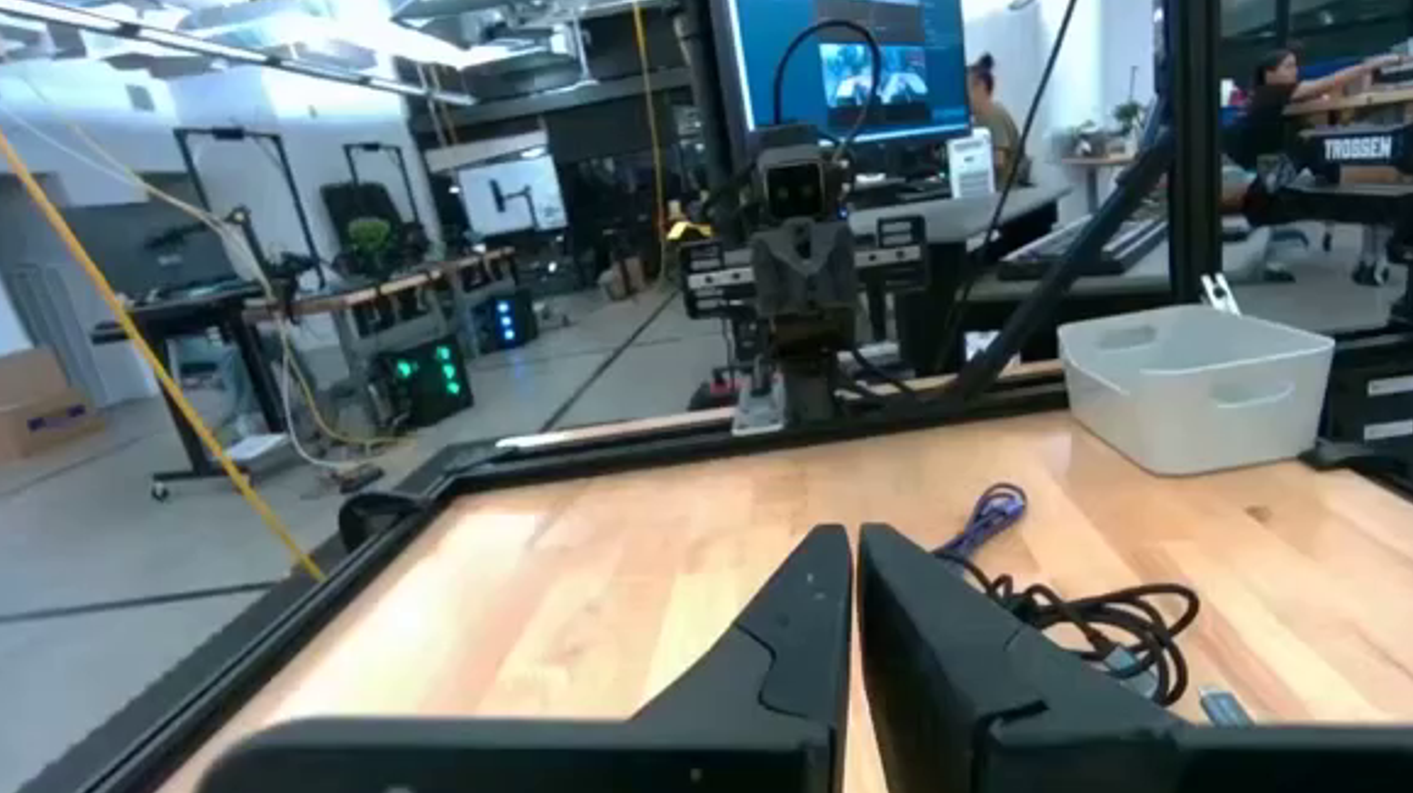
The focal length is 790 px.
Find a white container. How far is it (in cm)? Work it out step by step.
Location: (1194, 379)
Opposite edges: (1072, 407), (1327, 368)
Apparent size = sqrt((1327 - 1072)**2 + (407 - 368)**2) = 258 px
Physical size ~ 19.0 cm
Depth = focal length * physical size / apparent size = 790 * 19.0 / 258 = 58.2 cm
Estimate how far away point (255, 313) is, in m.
3.942
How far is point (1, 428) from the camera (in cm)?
485.4
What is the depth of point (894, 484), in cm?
64.3
